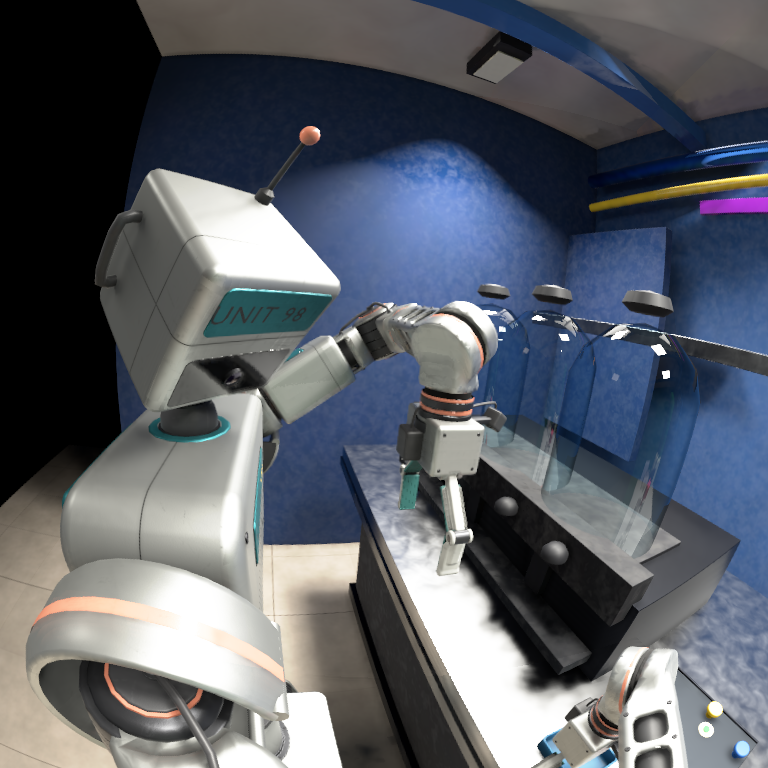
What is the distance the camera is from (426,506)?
1230mm

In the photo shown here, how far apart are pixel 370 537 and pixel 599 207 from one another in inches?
93.74

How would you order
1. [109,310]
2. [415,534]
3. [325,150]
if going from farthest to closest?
[325,150]
[415,534]
[109,310]

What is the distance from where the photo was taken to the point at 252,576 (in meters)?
0.290

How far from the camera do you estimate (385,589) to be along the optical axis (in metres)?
1.314

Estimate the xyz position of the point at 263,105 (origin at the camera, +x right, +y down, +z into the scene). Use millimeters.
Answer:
(-654, -1511, 1562)

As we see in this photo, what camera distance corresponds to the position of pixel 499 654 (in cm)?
61.6

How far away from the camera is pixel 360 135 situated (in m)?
1.744

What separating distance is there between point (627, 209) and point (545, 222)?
0.617 meters

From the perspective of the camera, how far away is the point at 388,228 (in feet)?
6.297

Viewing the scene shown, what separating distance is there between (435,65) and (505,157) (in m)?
0.734

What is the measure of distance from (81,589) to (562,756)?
54.1 cm

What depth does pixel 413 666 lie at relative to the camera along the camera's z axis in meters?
0.982

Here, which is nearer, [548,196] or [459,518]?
[459,518]

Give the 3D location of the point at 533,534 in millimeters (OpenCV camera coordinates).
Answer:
(329, 331, 732)

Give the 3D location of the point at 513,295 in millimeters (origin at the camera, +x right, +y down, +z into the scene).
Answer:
(815, -557, 2213)

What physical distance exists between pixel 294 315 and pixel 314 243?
1.670m

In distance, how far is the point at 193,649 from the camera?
145 millimetres

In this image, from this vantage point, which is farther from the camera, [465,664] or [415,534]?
[415,534]

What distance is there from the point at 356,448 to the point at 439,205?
4.639ft

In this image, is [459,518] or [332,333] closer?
[459,518]

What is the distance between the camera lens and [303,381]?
26.54 inches

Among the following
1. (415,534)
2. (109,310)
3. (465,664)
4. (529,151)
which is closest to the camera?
(109,310)
